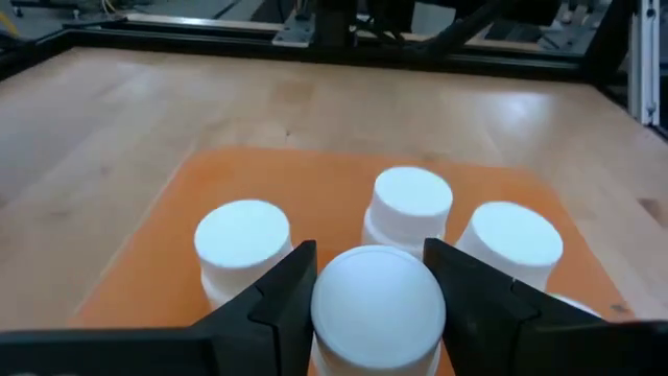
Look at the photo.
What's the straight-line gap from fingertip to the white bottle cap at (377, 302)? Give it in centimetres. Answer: approx. 2.8cm
